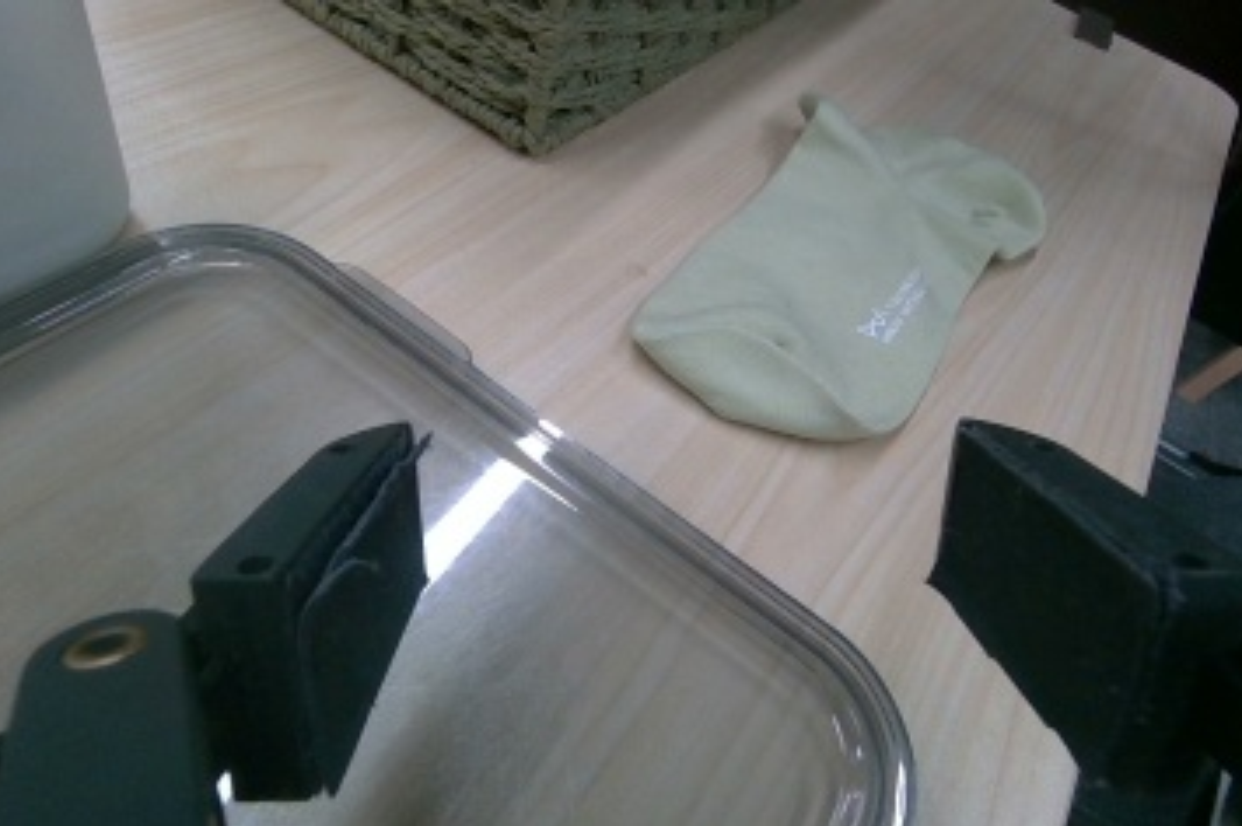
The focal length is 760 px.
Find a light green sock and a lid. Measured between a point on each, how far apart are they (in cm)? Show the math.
Light green sock: at (795, 323), depth ≈ 21.6 cm
Lid: at (621, 698), depth ≈ 14.4 cm
Gap across the image ≈ 9.5 cm
Depth gap = 21.6 − 14.4 = 7.2 cm
Total distance = √(gap across the image² + depth gap²) = √(9.5² + 7.2²) = 11.9 cm
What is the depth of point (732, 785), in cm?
13.9
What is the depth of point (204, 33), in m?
0.238
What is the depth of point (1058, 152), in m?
0.324
